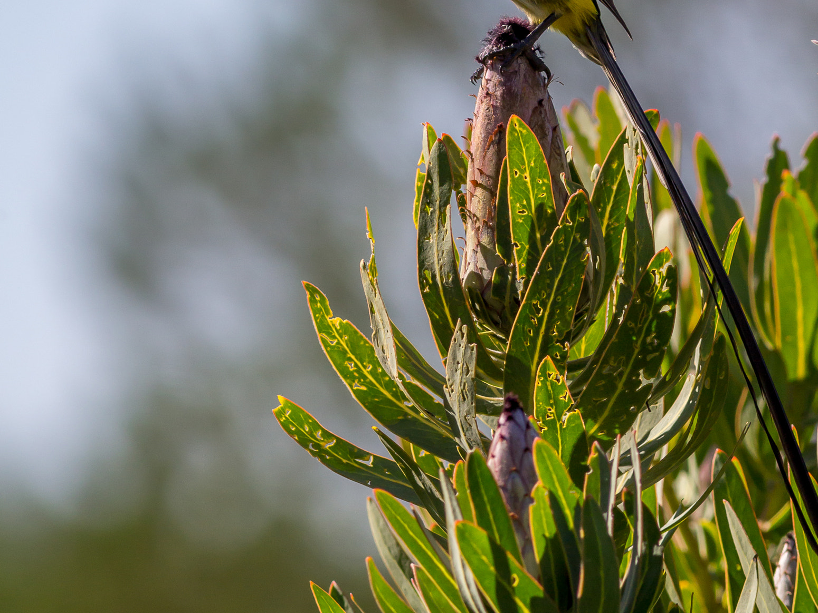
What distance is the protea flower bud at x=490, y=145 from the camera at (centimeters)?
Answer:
65.8 centimeters.
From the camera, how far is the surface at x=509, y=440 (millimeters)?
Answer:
Depth: 533 millimeters.
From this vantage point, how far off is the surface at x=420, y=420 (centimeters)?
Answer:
It's 61.6 centimeters away.
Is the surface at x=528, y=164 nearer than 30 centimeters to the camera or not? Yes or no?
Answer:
No.
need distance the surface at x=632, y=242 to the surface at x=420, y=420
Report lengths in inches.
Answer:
Around 4.7 inches.
